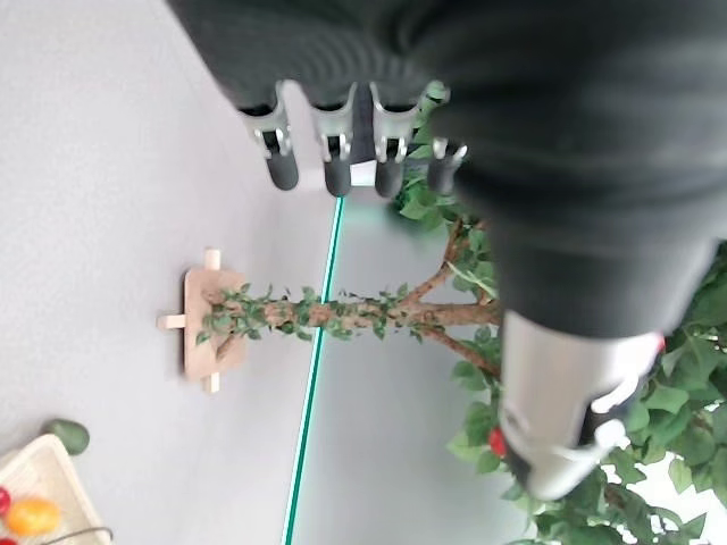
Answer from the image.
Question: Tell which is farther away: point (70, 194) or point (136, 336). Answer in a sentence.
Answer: Measured from the camera, the farther of point (70, 194) and point (136, 336) is point (136, 336).

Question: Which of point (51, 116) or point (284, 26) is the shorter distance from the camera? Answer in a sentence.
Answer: Comparing point (51, 116) and point (284, 26), the smaller distance from the camera belongs to point (284, 26).

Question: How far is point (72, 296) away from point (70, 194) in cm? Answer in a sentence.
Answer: The direct distance between point (72, 296) and point (70, 194) works out to 9.8cm.

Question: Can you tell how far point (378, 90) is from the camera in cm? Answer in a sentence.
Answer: Judging by eye, point (378, 90) is 12.6cm from the camera.

